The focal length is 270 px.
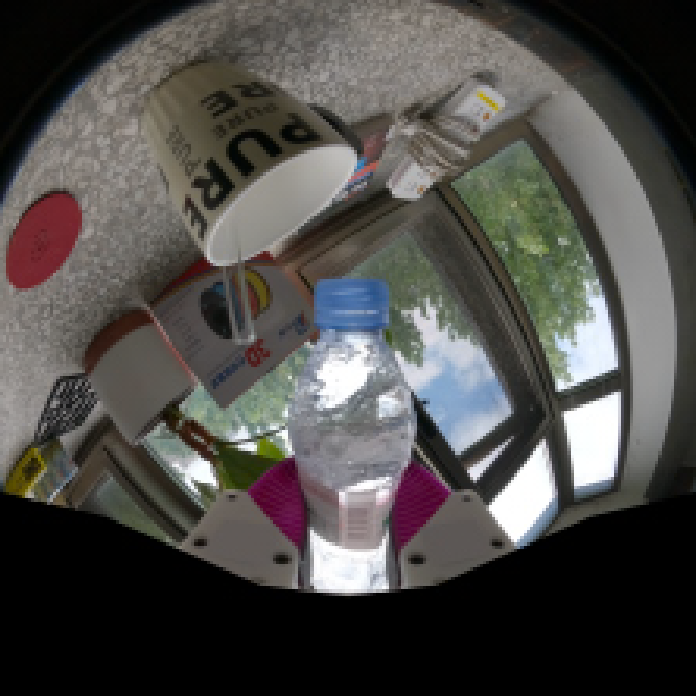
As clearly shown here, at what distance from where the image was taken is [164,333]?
0.354 m

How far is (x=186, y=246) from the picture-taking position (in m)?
0.299

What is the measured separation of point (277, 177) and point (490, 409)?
3.409ft

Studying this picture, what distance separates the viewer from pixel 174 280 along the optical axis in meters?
0.353

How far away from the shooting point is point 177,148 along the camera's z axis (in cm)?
7.6

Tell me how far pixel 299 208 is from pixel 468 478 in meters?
0.934

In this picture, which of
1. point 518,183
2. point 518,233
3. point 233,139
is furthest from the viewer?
point 518,233

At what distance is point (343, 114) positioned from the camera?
0.778ft

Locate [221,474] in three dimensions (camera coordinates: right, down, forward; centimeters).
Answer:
(-21.3, 21.3, 39.0)

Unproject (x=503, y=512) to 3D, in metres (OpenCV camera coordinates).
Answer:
(0.778, 0.828, 1.016)

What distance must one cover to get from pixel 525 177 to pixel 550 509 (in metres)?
1.864

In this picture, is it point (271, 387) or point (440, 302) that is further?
point (440, 302)

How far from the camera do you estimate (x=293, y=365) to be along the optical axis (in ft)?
2.488

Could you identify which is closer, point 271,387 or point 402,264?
point 271,387

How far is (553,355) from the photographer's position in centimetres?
93.3

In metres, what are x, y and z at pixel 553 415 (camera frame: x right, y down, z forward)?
(0.920, 0.303, 0.940)

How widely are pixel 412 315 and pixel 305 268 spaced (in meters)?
0.358

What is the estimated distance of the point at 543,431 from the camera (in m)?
0.918

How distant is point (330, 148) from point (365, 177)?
17.51 inches

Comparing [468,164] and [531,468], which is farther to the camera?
[531,468]

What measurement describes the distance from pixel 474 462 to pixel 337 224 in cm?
97.2

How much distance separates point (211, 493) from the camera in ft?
1.269

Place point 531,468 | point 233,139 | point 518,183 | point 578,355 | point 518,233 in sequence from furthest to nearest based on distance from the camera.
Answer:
1. point 531,468
2. point 578,355
3. point 518,233
4. point 518,183
5. point 233,139
